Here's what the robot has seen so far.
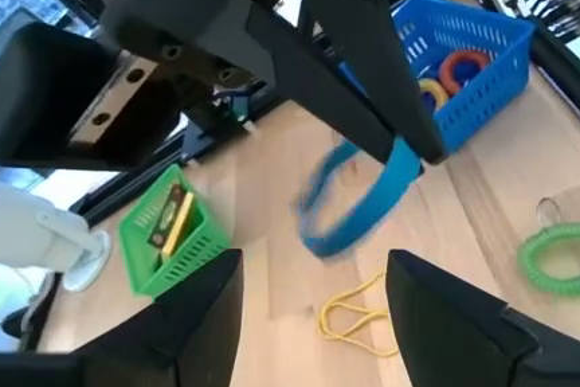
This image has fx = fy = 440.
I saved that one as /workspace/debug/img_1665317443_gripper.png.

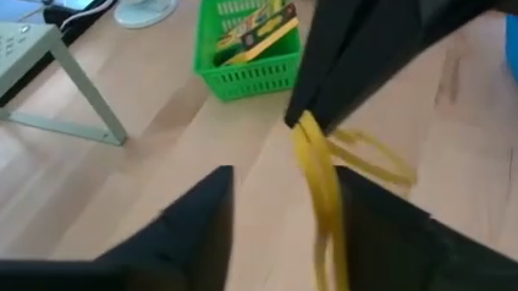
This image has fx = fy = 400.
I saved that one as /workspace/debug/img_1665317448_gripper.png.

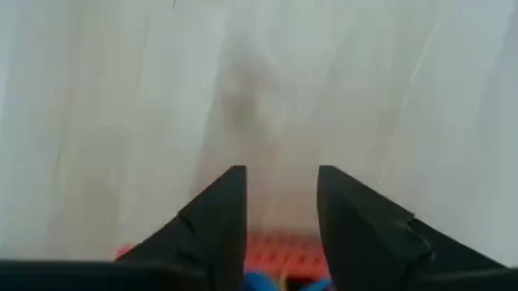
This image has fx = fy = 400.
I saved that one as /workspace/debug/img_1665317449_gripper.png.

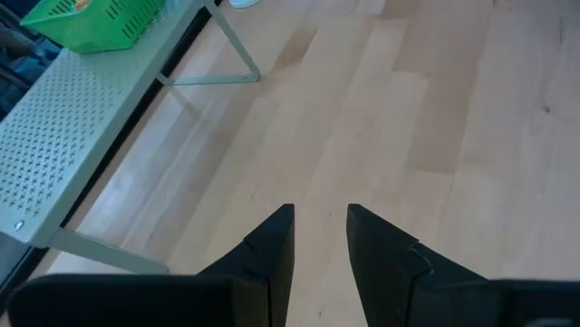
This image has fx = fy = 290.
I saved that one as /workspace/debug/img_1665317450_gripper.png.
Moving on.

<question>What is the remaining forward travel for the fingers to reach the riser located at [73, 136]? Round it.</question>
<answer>around 7 inches</answer>
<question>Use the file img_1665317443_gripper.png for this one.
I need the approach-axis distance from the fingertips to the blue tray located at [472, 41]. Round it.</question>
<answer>around 13 inches</answer>
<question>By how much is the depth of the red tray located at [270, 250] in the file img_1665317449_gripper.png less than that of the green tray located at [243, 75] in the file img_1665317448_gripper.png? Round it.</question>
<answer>7 inches</answer>
